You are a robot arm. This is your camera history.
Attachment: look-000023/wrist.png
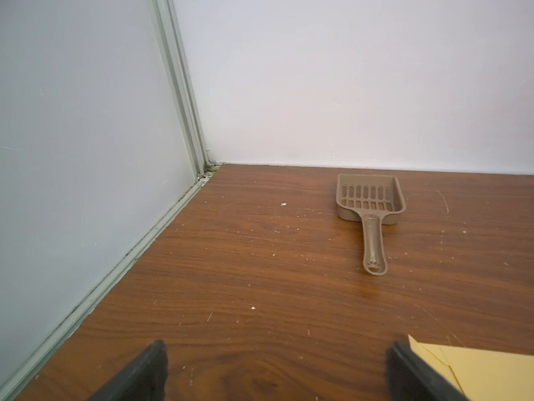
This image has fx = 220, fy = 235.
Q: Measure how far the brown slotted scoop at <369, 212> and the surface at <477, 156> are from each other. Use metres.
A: 0.29 metres
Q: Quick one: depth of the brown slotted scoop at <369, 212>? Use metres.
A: 0.29 metres
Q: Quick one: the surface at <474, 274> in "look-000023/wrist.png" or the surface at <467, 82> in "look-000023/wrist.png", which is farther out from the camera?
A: The surface at <467, 82> in "look-000023/wrist.png"
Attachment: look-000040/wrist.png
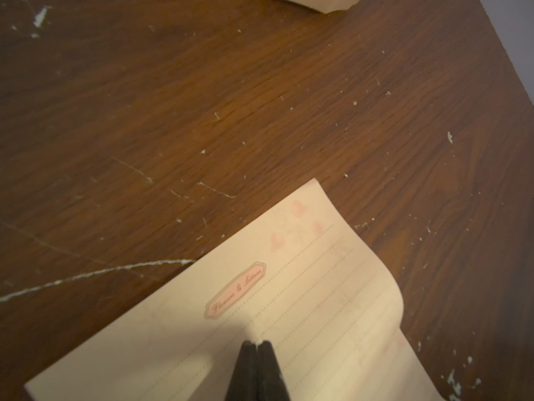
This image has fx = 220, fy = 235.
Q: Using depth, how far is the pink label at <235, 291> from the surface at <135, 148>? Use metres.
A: 0.07 metres
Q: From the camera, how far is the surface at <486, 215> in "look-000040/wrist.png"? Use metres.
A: 0.21 metres
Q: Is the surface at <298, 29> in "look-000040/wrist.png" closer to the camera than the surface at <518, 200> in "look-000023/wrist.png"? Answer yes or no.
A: Yes
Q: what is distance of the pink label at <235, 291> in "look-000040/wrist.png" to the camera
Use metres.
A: 0.10 metres
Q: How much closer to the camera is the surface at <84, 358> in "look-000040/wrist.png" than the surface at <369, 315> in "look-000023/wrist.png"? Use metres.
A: 0.13 metres
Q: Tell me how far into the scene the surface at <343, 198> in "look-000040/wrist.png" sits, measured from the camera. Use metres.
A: 0.14 metres
